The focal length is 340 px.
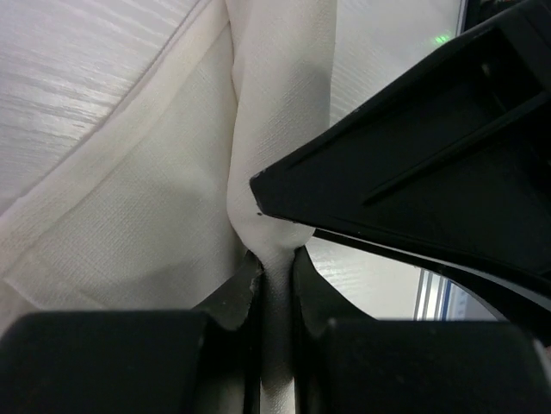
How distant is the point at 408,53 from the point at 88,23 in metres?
0.204

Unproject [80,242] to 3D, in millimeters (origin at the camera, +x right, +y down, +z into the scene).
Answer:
(-61, 10, 102)

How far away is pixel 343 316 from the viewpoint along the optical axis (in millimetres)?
74

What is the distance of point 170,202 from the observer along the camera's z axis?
0.395 ft

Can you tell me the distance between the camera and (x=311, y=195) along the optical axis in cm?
9.9

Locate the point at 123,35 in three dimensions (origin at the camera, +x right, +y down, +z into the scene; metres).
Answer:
(-0.049, -0.054, 0.104)

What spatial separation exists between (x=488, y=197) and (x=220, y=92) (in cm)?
9.8

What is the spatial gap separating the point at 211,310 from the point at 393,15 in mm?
217

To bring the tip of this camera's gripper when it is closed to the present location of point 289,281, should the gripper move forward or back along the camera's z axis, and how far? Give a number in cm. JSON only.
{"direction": "back", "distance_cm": 3.0}

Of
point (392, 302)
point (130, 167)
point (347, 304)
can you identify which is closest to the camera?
point (347, 304)

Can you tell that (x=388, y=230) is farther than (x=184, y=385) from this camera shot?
Yes

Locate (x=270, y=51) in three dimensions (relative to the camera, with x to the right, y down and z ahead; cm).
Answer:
(-0.4, -5.9, 12.6)

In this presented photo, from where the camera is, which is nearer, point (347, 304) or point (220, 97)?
point (347, 304)

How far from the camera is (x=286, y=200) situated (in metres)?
0.100

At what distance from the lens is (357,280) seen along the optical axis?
220 mm

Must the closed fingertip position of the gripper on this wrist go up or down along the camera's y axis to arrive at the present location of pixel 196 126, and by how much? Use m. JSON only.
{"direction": "up", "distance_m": 0.049}

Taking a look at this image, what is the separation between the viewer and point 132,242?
11.2 centimetres

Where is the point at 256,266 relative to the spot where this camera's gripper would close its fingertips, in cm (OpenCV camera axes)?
(-0.7, 0.1, -3.3)

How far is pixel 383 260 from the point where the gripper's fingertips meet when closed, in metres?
0.121

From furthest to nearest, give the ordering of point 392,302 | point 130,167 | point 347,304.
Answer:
point 392,302, point 130,167, point 347,304

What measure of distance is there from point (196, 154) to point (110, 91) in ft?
0.115

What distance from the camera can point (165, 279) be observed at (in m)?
0.122

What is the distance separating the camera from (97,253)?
10.6 centimetres

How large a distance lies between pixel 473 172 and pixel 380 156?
0.079 ft

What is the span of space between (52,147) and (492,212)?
4.72 inches

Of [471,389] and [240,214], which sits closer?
[471,389]

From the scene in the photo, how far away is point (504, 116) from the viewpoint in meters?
0.079
